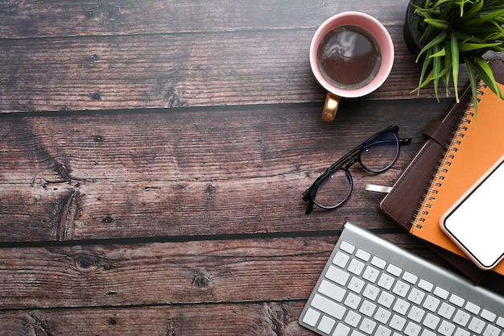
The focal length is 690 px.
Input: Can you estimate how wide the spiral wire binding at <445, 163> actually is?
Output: roughly 1.3 cm
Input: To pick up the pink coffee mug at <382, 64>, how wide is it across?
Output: 8.7 cm wide.
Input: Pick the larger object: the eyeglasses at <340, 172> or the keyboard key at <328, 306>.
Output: the eyeglasses
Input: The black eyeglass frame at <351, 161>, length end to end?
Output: That's around 13.0 cm.
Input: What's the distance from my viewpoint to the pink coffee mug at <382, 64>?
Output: Roughly 72.8 cm.
